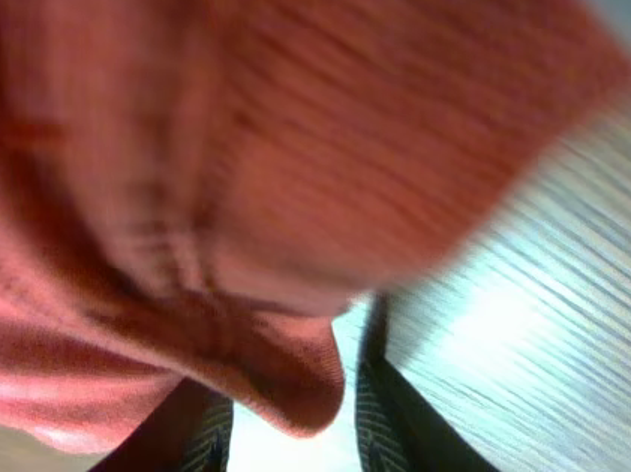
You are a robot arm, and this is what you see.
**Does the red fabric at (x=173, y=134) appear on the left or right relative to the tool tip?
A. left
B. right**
A

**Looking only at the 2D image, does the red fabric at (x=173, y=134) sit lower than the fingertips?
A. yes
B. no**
B

